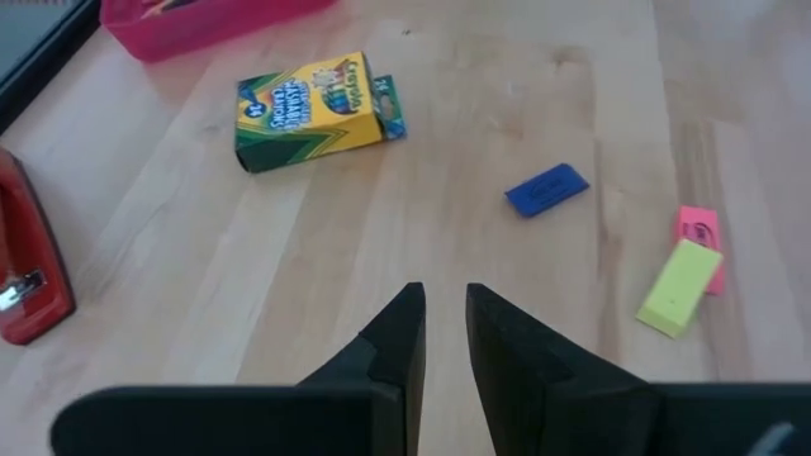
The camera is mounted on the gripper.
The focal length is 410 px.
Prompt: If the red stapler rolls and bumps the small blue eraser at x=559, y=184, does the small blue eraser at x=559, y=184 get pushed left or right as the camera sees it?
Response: right

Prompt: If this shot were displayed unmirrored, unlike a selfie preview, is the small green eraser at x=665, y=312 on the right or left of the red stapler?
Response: right

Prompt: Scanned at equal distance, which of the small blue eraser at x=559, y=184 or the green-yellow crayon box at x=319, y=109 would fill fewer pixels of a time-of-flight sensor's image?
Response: the small blue eraser

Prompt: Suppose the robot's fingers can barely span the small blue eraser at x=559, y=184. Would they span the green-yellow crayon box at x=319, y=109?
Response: no

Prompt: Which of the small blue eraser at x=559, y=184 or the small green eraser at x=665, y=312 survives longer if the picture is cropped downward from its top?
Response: the small green eraser

